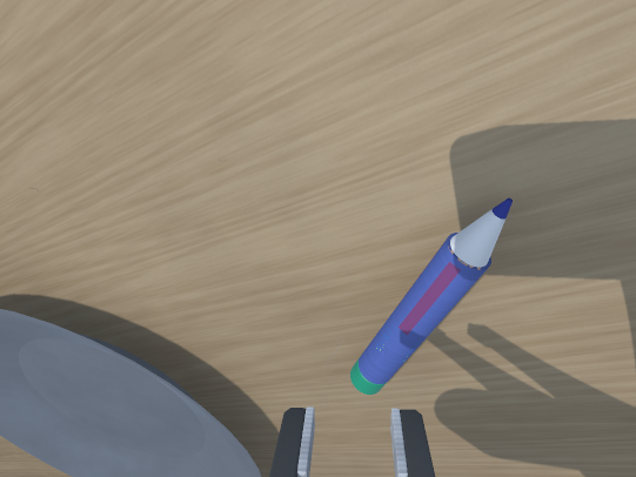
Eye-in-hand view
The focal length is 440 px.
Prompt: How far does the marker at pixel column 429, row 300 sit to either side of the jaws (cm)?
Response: right 2.6 centimetres

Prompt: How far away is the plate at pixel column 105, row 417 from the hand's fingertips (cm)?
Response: roughly 29.4 centimetres

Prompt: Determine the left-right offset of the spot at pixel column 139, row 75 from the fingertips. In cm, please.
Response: left 6.9 centimetres

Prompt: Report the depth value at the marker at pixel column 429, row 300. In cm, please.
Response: roughly 14.8 centimetres

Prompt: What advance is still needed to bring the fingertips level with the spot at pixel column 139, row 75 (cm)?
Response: roughly 7.5 centimetres

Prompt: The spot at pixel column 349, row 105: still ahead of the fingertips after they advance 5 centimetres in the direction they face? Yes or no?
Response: yes

